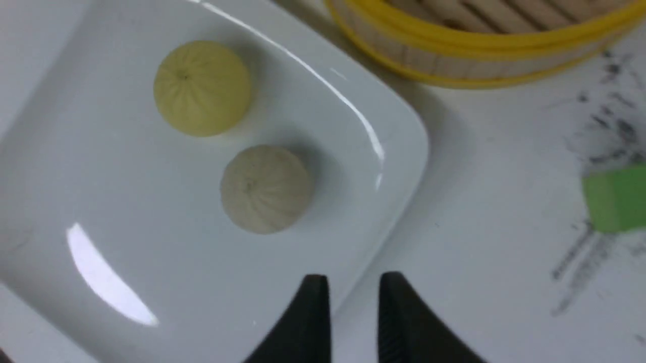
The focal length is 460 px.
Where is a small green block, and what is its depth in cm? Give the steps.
Pixel: (615, 198)
Edges: (612, 169), (625, 231)
Span in the image = √((625 - 612)² + (231 - 169)²) = 63 px
Physical span ≈ 3.0 cm
Depth = focal length · physical span / span in the image = 460 · 3.0 / 63 = 21.9 cm
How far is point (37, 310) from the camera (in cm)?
29.5
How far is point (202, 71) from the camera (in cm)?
24.2
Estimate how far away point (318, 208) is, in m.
0.270
